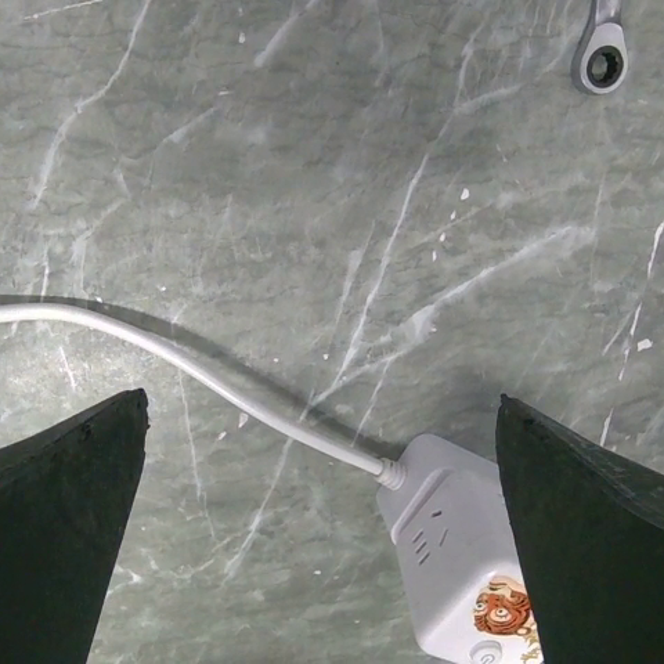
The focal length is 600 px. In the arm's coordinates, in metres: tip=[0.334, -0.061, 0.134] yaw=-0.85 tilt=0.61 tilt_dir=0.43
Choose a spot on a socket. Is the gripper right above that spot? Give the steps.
Socket: at (446, 515)
Where the gripper would land: (278, 293)
Offset right in the picture ≈ 0.064 m
Offset up in the picture ≈ -0.087 m
Picture right, in the arm's axes = (cos(yaw), sin(yaw)) = (cos(-0.85), sin(-0.85)) = (0.660, -0.751)
Picture up, in the arm's axes = (-sin(yaw), cos(yaw)) = (0.751, 0.660)
Move = offset right × picture right + offset up × picture up = 0.064 × (0.660, -0.751) + (-0.087) × (0.751, 0.660) = (-0.023, -0.105) m
Target = tip + move = (0.334, -0.061) + (-0.023, -0.105) = (0.311, -0.166) m
Distance to move = √((-0.023)² + (-0.105)²) = 0.107 m
Lined up (within 0.02 m)? 0.107 ≥ 0.02, so no
